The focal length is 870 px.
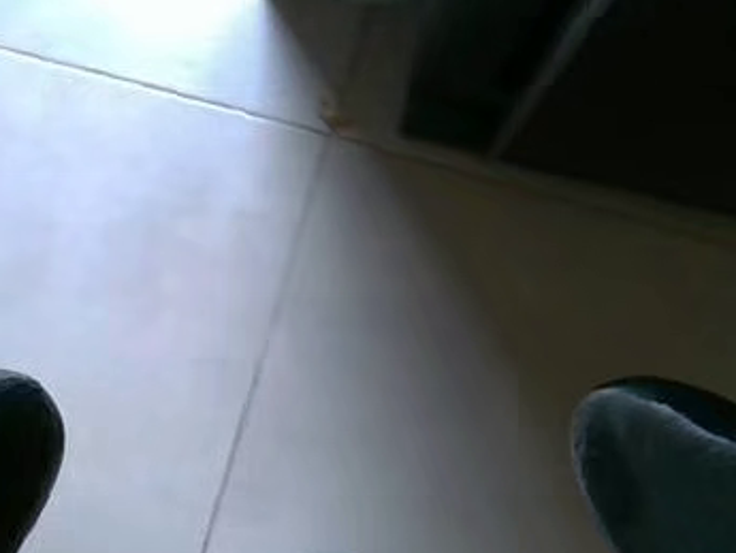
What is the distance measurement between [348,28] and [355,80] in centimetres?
4.1

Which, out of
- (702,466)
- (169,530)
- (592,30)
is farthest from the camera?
(169,530)

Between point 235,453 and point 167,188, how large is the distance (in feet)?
0.69

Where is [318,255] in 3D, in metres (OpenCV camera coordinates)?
(-0.038, -0.015, 0.651)

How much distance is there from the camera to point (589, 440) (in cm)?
10.7

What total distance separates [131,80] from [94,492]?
32.3cm

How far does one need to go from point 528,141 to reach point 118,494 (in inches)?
15.27

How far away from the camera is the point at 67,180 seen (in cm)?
65.9

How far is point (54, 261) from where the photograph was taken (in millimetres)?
650

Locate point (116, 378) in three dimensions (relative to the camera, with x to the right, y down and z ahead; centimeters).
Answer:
(-19.1, 7.8, 63.5)

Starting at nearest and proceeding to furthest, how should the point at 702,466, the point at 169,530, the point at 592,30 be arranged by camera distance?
the point at 702,466
the point at 592,30
the point at 169,530

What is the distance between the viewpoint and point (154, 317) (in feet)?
2.10

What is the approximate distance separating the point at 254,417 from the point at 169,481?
0.08 meters

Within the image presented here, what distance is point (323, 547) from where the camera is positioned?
2.056ft

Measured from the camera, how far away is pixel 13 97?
66.8 centimetres

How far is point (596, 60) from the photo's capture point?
46.3 centimetres

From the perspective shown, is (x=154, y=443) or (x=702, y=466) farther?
(x=154, y=443)

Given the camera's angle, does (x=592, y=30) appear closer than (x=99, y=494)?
Yes

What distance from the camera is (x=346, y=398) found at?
639 mm

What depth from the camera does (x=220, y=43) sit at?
675mm

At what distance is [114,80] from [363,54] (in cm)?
19.7

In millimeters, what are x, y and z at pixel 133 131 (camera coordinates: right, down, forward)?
(-185, -114, 665)
